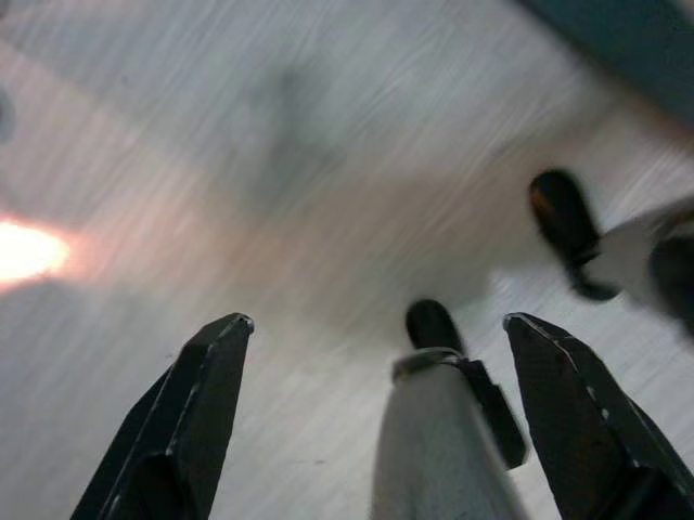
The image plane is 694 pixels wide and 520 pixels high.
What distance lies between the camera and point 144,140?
0.58 m

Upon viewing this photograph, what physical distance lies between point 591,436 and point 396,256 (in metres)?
0.50

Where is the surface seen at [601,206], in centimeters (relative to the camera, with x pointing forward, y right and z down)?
(56.3, 32.1, -6.7)

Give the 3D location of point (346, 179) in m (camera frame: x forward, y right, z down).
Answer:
(0.573, -0.006, -0.103)

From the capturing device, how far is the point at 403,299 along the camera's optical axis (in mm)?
581

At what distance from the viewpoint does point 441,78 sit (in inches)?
21.76

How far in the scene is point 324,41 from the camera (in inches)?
21.81

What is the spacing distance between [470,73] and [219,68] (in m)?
0.32

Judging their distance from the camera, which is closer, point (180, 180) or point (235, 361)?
point (235, 361)

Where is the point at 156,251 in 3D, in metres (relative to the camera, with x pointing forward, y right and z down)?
(0.602, -0.265, -0.010)

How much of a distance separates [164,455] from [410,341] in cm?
53.5

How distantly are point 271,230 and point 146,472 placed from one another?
0.53m

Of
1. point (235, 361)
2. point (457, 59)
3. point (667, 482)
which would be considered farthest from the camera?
point (457, 59)

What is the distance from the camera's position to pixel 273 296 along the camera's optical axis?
592mm

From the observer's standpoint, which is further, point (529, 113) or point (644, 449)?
point (529, 113)

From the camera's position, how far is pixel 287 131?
57.4 centimetres

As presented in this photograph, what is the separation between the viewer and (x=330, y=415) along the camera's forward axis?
0.60 meters

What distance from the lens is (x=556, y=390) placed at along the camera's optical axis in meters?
0.09

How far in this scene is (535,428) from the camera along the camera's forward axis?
96mm

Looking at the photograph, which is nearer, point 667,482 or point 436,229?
point 667,482

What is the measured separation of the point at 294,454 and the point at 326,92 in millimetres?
489

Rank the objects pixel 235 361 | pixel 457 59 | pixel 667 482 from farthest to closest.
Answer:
pixel 457 59 > pixel 235 361 > pixel 667 482
